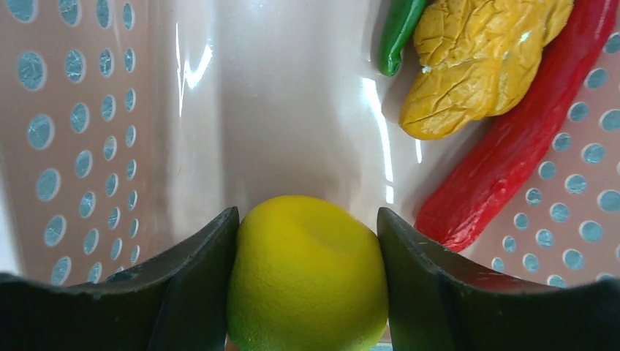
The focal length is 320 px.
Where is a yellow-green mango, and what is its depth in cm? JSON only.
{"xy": [307, 285], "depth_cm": 10.3}
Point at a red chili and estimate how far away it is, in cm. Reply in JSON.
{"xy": [512, 153], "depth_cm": 14.8}
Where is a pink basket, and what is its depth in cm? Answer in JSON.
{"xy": [88, 146], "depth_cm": 10.3}
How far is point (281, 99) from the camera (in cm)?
14.9
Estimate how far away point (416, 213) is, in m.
0.181
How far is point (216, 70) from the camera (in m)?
0.141
